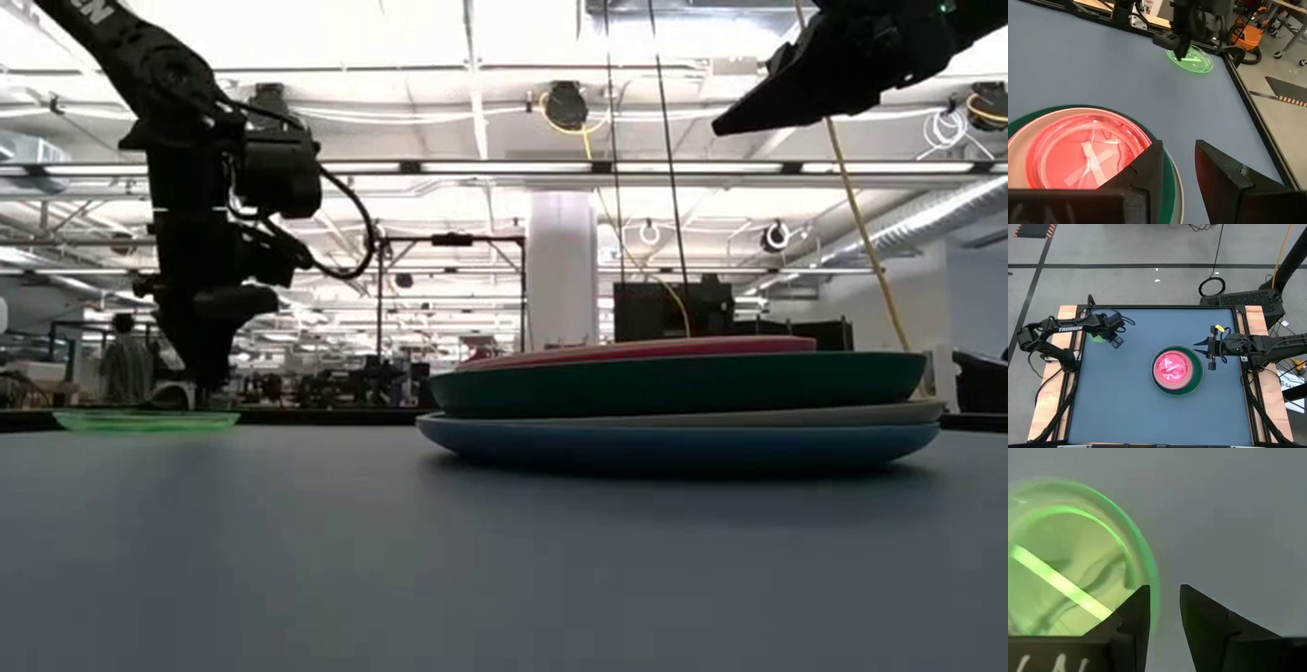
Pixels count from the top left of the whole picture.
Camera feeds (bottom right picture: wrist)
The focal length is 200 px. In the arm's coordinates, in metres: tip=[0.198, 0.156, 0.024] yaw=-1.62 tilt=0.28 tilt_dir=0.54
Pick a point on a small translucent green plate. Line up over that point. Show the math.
Small translucent green plate: at (1050, 566)
Spot straight below the gripper: (1166, 588)
Offset right in the picture ≈ -0.085 m
Offset up in the picture ≈ 0.011 m
Picture right, in the arm's axes = (cos(yaw), sin(yaw)) = (cos(-1.62), sin(-1.62)) = (-0.049, -0.999)
Picture up, in the arm's axes = (-sin(yaw), cos(yaw)) = (0.999, -0.049)
Move = offset right × picture right + offset up × picture up = -0.085 × (-0.049, -0.999) + 0.011 × (0.999, -0.049) = (0.015, 0.084) m
Goal = tip + move = (0.198, 0.156) + (0.015, 0.084) = (0.213, 0.240) m
Distance to move = √(0.015² + 0.084²) = 0.085 m
Already lined up (within 0.02 m)? 0.085 ≥ 0.02, so no
